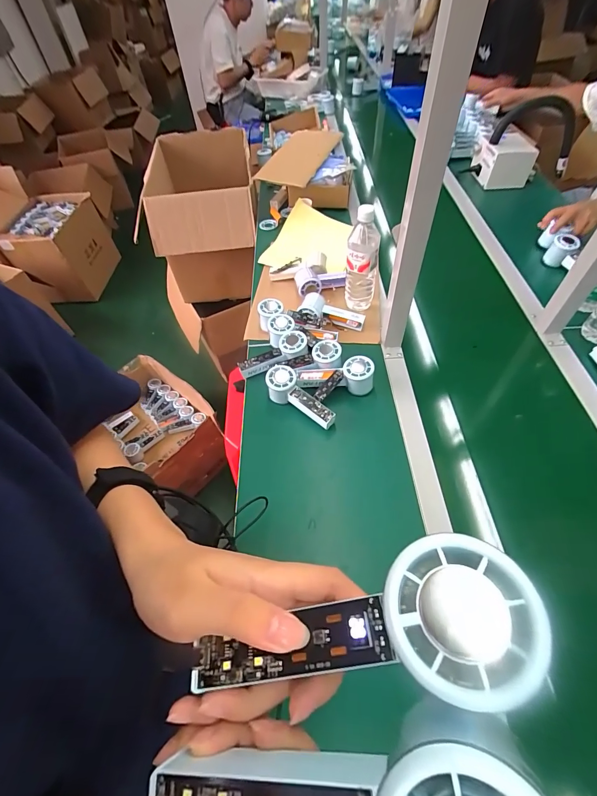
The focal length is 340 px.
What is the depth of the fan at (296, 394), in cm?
66.0
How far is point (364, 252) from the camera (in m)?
0.709
